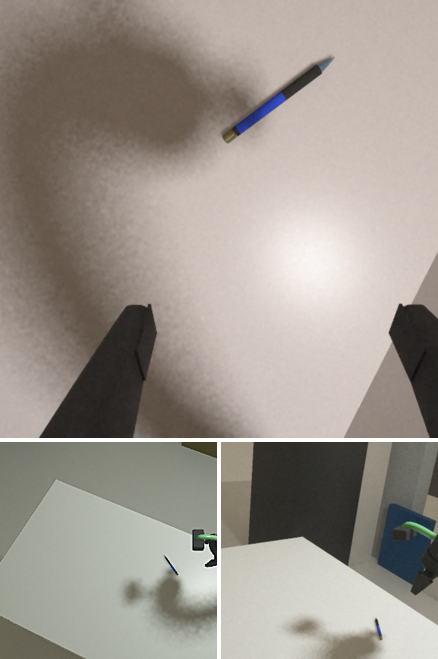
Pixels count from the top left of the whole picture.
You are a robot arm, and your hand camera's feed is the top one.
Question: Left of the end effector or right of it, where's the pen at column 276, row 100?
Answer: right

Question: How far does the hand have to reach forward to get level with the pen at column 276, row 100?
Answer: around 16.5 centimetres

